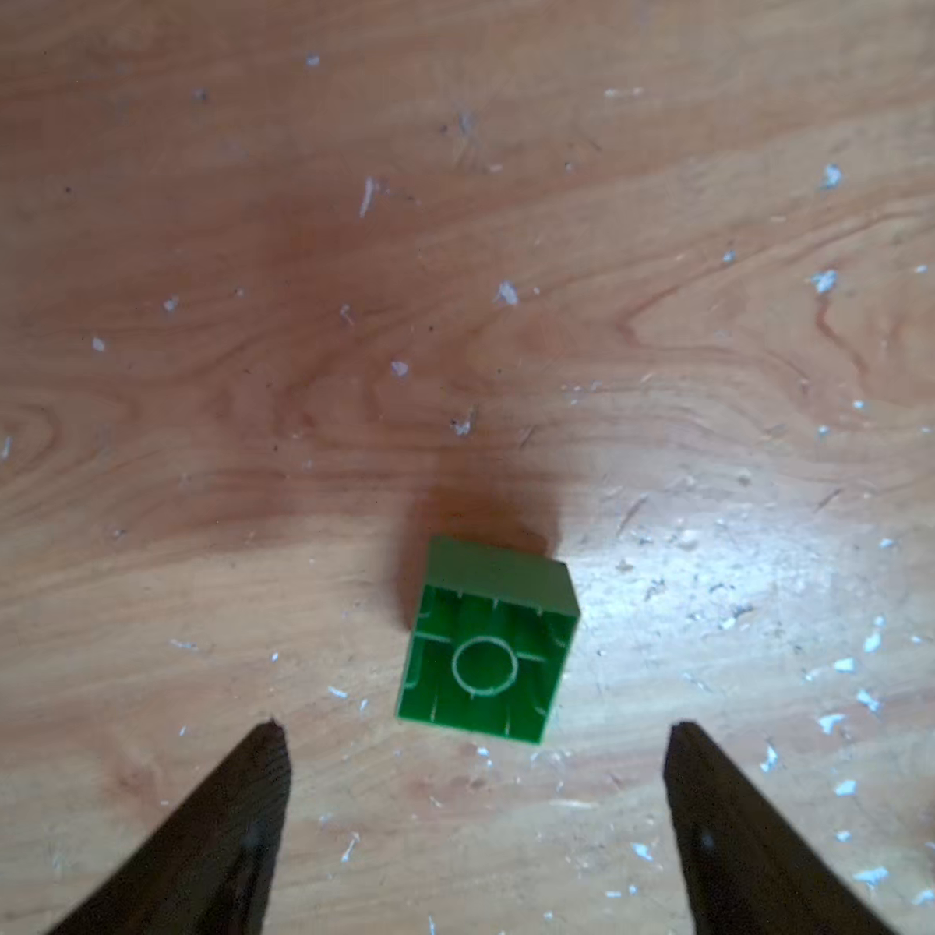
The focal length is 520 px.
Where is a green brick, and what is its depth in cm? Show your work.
Position in the image: (499, 608)
Edge pixels: (415, 625), (567, 656)
Size in pixels = sqrt((567 - 415)^2 + (656 - 625)^2) = 155 px
Real size: about 3.2 cm
Depth = focal length * real size / size in pixels = 520 * 3.2 / 155 = 10.7 cm
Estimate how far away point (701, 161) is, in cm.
10.1
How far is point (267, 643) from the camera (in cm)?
13.2
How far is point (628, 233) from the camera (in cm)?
10.5
